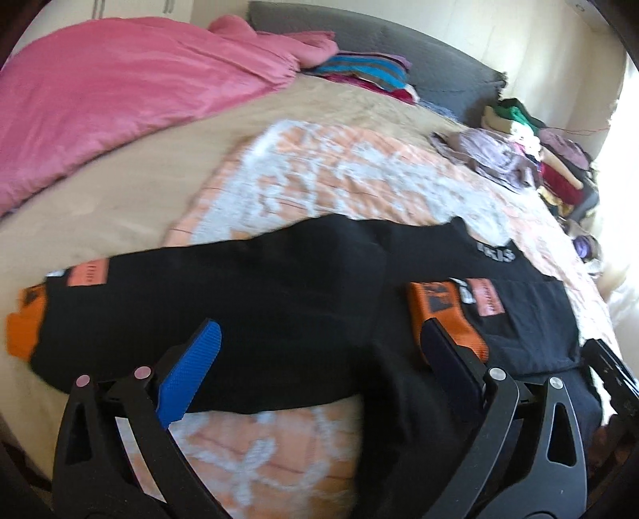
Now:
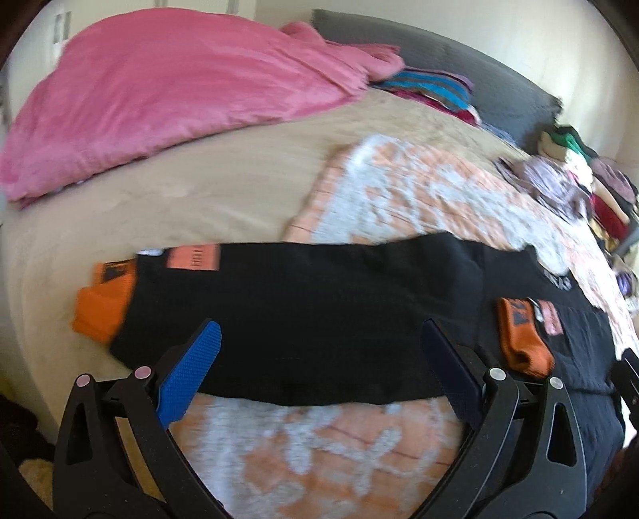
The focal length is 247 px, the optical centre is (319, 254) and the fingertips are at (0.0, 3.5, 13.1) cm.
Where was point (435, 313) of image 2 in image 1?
[315, 309]
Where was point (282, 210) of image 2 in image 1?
[170, 214]
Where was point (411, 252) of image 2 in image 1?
[288, 242]
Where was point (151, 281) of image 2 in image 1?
[57, 300]
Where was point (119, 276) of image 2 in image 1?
[35, 299]
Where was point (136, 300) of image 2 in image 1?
[47, 320]
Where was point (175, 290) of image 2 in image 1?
[75, 306]
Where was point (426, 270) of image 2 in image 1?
[306, 260]
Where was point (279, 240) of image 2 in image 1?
[159, 246]
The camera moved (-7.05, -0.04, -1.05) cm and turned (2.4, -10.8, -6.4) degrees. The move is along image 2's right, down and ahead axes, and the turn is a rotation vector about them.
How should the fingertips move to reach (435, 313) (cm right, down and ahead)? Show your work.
Match in image 1: (315, 309)
Lens distortion: too large to triangulate
Depth by eye ~ 18.0 cm
Right of the camera ~ 9.4 cm
Down from the camera ~ 4.8 cm
From the fingertips = (right, down, depth) - fingertips = (9.4, 4.8, 18.0) - (0.0, 3.5, 13.1) = (9.4, 1.3, 4.9) cm
If I closed now, would that point be between the fingertips? no
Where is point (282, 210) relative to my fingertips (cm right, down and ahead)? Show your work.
Match in image 1: (170, 214)
Lens distortion: too large to triangulate
Depth by eye ~ 26.6 cm
Right of the camera ~ -4.0 cm
Down from the camera ~ -4.9 cm
From the fingertips = (right, down, depth) - fingertips = (-4.0, -4.9, 26.6) - (0.0, 3.5, 13.1) = (-4.0, -8.4, 13.5) cm
If I closed now, would that point be between the fingertips? no
